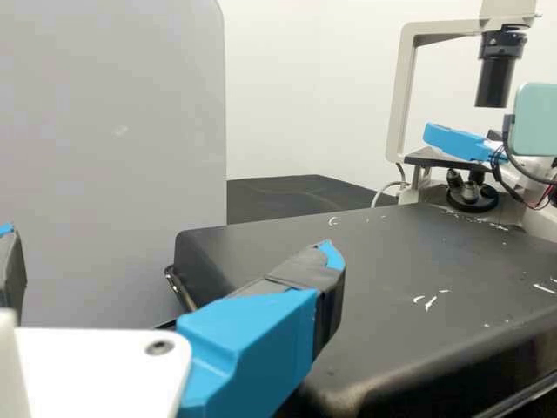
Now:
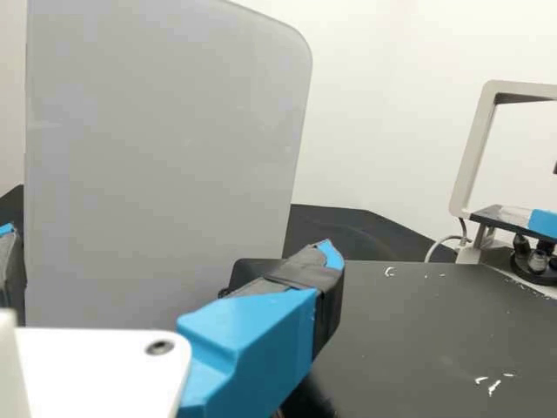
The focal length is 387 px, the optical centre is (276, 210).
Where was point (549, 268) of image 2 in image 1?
[481, 196]
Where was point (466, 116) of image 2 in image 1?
[394, 67]
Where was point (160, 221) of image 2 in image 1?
[87, 205]
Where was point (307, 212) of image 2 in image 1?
[256, 184]
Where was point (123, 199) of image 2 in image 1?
[38, 187]
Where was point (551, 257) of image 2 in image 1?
[482, 186]
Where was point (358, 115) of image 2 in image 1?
[292, 80]
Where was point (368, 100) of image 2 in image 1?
[301, 64]
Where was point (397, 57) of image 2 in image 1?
[322, 17]
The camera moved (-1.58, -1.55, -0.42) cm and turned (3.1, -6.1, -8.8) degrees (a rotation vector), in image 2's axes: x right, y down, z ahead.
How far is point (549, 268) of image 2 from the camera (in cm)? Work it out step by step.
In image 1: (481, 196)
Lens distortion: too large to triangulate
Estimated depth ≈ 44.1 cm
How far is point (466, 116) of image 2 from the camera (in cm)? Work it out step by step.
In image 1: (394, 67)
Lens distortion: small
With the camera's turn undone = (394, 67) rotated by (-3.1, 6.1, 8.8) degrees = (458, 108)
Parallax in x = 458 − 466 = -8 px, too small to triangulate
Estimated depth ≈ 88.1 cm
